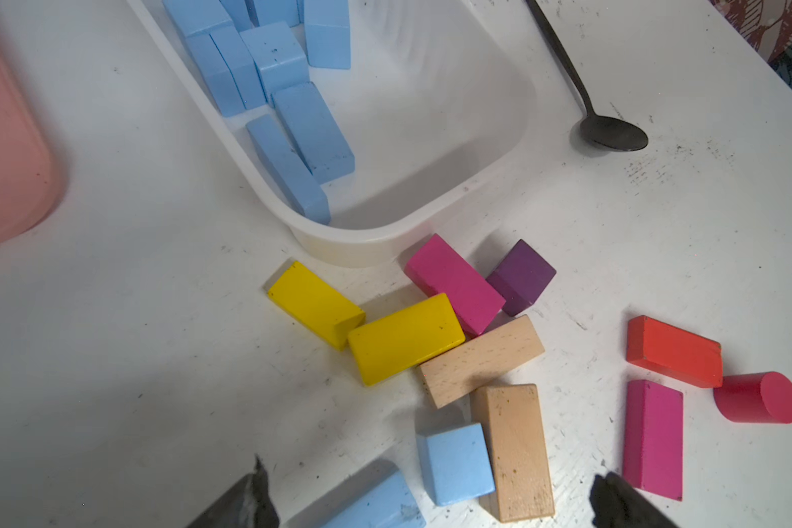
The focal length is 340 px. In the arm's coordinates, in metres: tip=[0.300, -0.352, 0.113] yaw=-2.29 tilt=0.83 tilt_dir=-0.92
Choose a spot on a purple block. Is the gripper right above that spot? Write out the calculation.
Purple block: at (523, 274)
Spot straight below the gripper: (391, 457)
Error right in the picture ~ 0.071 m
Error up in the picture ~ 0.094 m
Picture right, in the arm's axes = (cos(yaw), sin(yaw)) = (cos(-2.29), sin(-2.29)) = (-0.659, -0.752)
Picture up, in the arm's axes = (-sin(yaw), cos(yaw)) = (0.752, -0.659)
Move = error right * picture right + error up * picture up = 0.071 * (-0.659, -0.752) + 0.094 * (0.752, -0.659) = (0.024, -0.115) m
New position = tip + move = (0.300, -0.352) + (0.024, -0.115) = (0.324, -0.467) m
Length of the move = sqrt(0.024**2 + (-0.115)**2) = 0.117 m
Lined up (within 0.02 m)? 0.117 >= 0.02, so no
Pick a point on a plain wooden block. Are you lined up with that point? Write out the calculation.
Plain wooden block: at (506, 408)
Spot straight below the gripper: (391, 457)
Error right in the picture ~ 0.055 m
Error up in the picture ~ 0.023 m
Picture right, in the arm's axes = (cos(yaw), sin(yaw)) = (cos(-2.29), sin(-2.29)) = (-0.659, -0.752)
Picture up, in the arm's axes = (-sin(yaw), cos(yaw)) = (0.752, -0.659)
Move = error right * picture right + error up * picture up = 0.055 * (-0.659, -0.752) + 0.023 * (0.752, -0.659) = (-0.019, -0.057) m
New position = tip + move = (0.300, -0.352) + (-0.019, -0.057) = (0.281, -0.409) m
Length of the move = sqrt((-0.019)**2 + (-0.057)**2) = 0.060 m
Lined up (within 0.02 m)? 0.060 >= 0.02, so no
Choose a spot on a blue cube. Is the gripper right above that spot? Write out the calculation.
Blue cube: at (455, 465)
Spot straight below the gripper: (391, 457)
Error right in the picture ~ 0.028 m
Error up in the picture ~ -0.001 m
Picture right, in the arm's axes = (cos(yaw), sin(yaw)) = (cos(-2.29), sin(-2.29)) = (-0.659, -0.752)
Picture up, in the arm's axes = (-sin(yaw), cos(yaw)) = (0.752, -0.659)
Move = error right * picture right + error up * picture up = 0.028 * (-0.659, -0.752) + (-0.001) * (0.752, -0.659) = (-0.019, -0.020) m
New position = tip + move = (0.300, -0.352) + (-0.019, -0.020) = (0.281, -0.372) m
Length of the move = sqrt((-0.019)**2 + (-0.020)**2) = 0.028 m
Lined up (within 0.02 m)? 0.028 >= 0.02, so no
